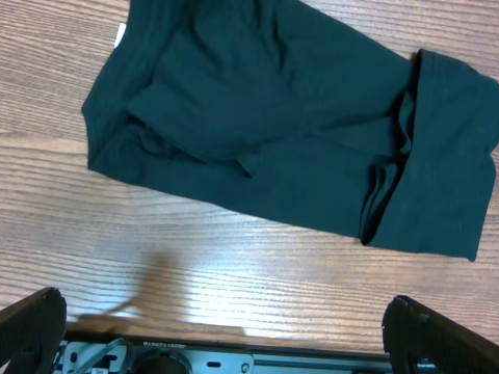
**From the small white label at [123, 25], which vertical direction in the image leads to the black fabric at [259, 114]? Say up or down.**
down

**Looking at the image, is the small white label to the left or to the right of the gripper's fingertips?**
left

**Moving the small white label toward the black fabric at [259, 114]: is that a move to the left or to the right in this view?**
right

